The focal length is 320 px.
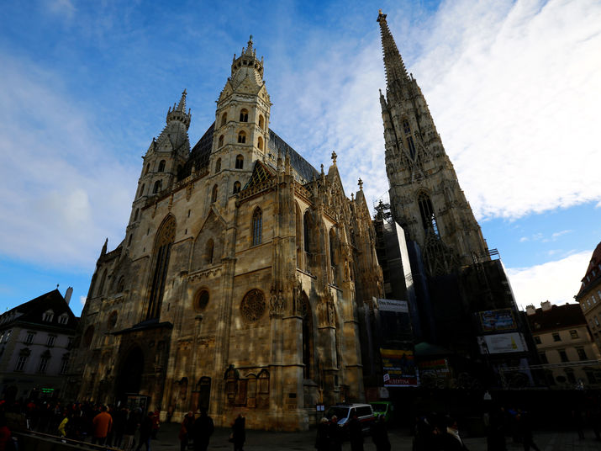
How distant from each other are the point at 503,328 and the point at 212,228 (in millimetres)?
25185

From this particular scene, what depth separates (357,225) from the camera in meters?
29.8

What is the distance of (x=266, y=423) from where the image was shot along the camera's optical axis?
52.7ft

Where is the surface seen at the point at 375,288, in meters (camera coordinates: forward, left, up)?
(26.23, -6.11, -5.10)

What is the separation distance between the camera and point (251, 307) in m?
19.6

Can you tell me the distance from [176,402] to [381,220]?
994 inches

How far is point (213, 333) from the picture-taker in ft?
66.7

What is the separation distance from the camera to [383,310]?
2329 cm

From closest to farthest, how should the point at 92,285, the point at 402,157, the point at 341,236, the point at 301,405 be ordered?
the point at 301,405 < the point at 341,236 < the point at 92,285 < the point at 402,157

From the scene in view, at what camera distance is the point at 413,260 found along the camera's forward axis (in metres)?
35.0

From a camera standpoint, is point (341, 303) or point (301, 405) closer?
point (301, 405)

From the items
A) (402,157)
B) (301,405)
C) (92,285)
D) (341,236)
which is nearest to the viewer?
(301,405)

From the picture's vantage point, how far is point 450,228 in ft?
126

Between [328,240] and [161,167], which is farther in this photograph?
[161,167]

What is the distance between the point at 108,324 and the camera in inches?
1108

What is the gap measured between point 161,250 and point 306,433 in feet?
65.1

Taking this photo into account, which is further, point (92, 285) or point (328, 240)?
point (92, 285)

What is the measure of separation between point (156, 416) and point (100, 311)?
67.2ft

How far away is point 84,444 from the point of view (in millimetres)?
6680

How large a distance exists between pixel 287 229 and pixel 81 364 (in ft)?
76.5

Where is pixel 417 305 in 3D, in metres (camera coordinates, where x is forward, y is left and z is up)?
(32.12, -11.72, -7.95)

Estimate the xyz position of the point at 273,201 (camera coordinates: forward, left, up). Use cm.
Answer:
(2178, 179, 161)

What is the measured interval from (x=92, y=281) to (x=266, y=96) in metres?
25.8
